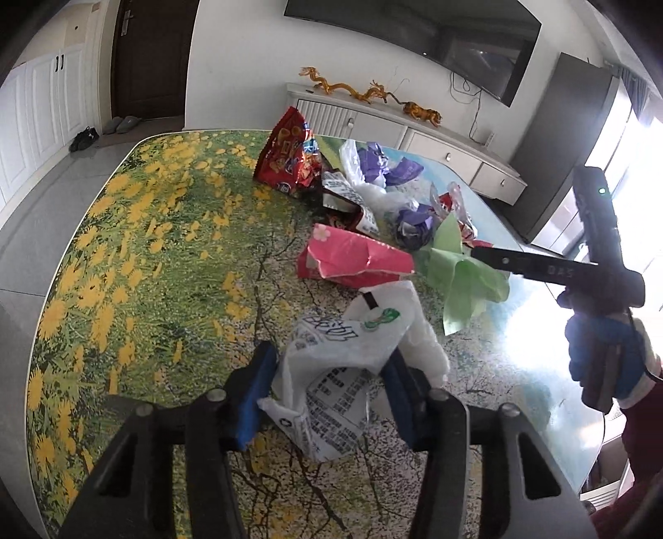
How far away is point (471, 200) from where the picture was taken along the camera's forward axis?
376 mm

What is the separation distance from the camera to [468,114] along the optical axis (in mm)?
1294

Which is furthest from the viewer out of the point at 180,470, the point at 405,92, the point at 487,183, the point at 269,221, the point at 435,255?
the point at 487,183

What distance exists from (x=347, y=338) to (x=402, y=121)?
133.8cm

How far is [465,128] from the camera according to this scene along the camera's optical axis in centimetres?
138.8

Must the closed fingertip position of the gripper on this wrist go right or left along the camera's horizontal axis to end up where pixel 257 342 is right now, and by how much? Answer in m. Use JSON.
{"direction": "left", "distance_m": 0.041}

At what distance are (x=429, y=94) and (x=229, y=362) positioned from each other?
1745 mm

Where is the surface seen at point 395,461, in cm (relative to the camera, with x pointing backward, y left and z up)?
(-11.2, -3.7, -10.1)

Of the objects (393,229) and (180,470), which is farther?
(393,229)

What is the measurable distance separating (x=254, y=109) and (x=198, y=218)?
1367 millimetres

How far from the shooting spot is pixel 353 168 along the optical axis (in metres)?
0.238

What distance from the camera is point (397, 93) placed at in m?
1.176

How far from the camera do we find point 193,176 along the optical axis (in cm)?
23.0

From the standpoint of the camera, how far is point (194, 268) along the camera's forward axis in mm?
161

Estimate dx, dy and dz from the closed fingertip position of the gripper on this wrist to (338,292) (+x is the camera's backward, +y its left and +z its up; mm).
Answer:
(-49, -8, 26)

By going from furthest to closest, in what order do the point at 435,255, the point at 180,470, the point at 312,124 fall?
the point at 312,124
the point at 435,255
the point at 180,470

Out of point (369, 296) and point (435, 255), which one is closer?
point (369, 296)

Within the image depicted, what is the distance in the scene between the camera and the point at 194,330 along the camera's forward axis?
0.134 metres

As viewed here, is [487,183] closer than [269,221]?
No

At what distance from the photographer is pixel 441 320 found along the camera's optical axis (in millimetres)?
186

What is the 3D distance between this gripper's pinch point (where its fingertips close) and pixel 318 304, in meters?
0.043

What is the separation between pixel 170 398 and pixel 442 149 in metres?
1.574

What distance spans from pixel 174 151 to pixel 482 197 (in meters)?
2.075

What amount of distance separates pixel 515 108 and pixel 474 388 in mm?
2197

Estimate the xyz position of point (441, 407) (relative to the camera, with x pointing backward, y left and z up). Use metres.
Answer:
(-0.068, -0.036, -0.041)

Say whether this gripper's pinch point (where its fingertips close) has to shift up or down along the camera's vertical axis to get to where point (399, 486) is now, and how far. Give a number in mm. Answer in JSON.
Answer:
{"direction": "down", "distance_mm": 79}

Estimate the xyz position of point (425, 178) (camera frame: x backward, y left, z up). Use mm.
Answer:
(-372, -160, 166)
